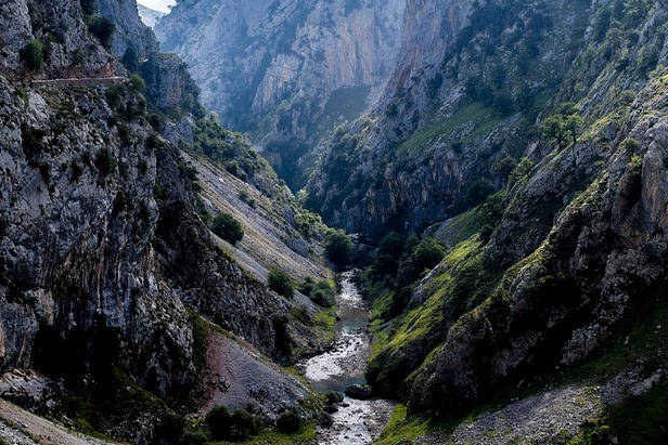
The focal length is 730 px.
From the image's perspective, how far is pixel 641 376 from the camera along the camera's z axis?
7744 cm

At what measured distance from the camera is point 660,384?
247 ft

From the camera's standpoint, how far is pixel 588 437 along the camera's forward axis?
73288mm

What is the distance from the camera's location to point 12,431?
6798cm

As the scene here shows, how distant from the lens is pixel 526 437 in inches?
3086
